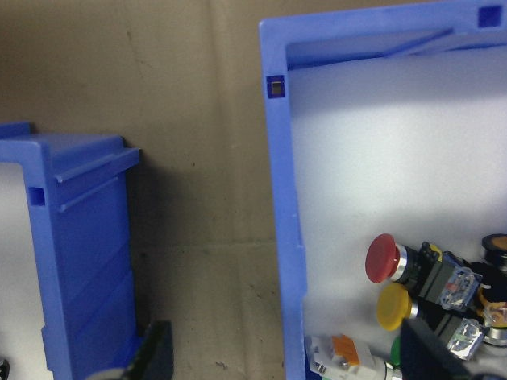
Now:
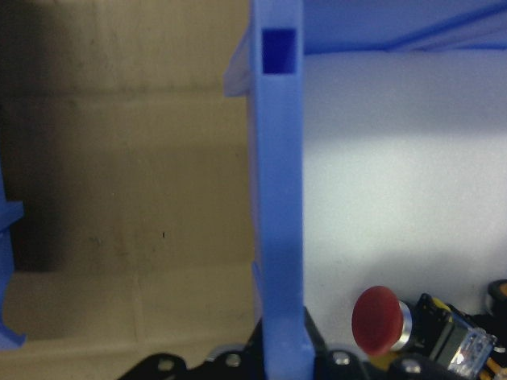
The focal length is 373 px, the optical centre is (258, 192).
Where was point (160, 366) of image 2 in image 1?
on the gripper
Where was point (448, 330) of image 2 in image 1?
moved
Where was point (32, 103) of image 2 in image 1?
[172, 254]
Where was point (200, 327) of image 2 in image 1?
out of view
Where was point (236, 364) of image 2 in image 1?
moved
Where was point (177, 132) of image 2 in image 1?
hidden
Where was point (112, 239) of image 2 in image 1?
[236, 366]
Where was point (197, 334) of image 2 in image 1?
out of view
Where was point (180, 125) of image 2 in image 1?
hidden
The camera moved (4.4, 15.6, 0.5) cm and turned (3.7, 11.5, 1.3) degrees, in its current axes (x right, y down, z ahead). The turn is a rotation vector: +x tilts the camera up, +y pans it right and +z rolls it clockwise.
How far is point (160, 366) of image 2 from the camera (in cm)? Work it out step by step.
Same point in image 1: it moves with the camera, so can't triangulate
Depth by eye ≈ 10.6 cm
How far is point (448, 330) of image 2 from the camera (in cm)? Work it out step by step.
Same point in image 1: it moved, so can't triangulate
Depth by eye ≈ 25.8 cm
